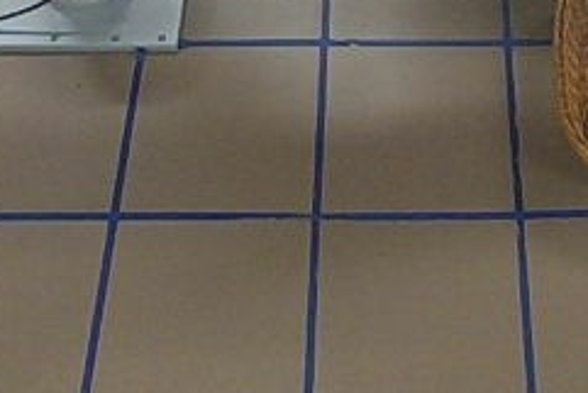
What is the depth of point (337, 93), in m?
1.147
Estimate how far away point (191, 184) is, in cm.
108.7
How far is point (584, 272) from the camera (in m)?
1.028
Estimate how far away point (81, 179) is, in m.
1.089
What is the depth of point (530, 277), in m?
1.025
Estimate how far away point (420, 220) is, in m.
1.059
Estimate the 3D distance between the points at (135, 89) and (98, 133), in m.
0.073
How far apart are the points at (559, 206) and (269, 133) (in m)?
0.365
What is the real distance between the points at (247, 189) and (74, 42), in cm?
31.7
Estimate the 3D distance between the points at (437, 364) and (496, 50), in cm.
41.0
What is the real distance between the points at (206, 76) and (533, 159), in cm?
42.9
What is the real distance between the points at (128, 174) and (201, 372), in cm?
26.0
